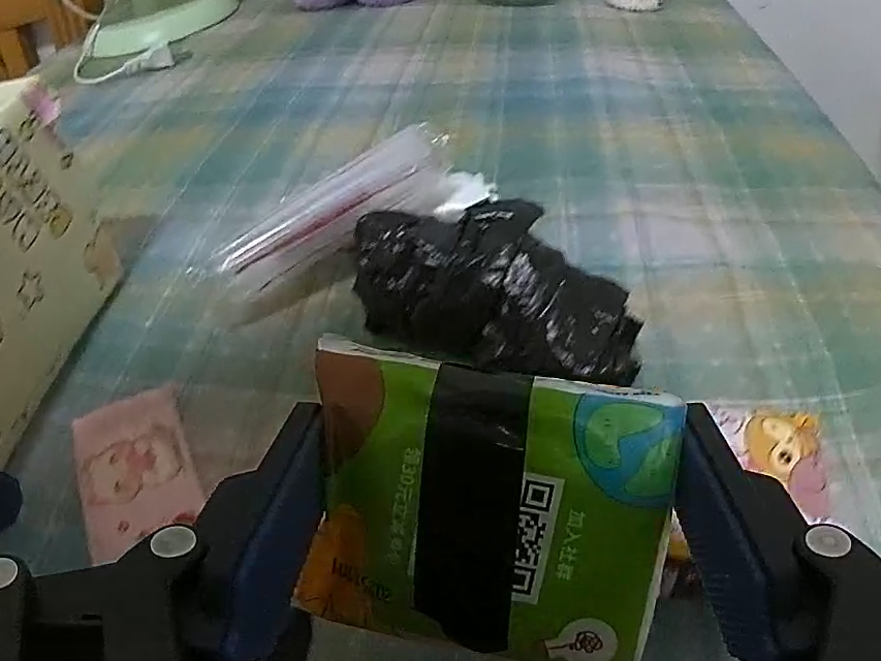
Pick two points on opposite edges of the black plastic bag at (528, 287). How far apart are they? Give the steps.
Real size ~ 8.8 cm
Endpoints: (356, 265), (626, 300)
Size in pixels = sqrt((626 - 356)**2 + (300 - 265)**2) = 272 px
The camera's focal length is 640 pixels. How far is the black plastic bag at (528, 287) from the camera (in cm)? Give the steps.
Distance from the camera = focal length * real size / size in pixels = 640 * 8.8 / 272 = 20.7 cm
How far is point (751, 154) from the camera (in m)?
0.320
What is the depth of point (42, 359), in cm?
18.8
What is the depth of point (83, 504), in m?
0.150
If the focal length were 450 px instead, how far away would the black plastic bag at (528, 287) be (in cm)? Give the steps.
Distance from the camera = focal length * real size / size in pixels = 450 * 8.8 / 272 = 14.6 cm
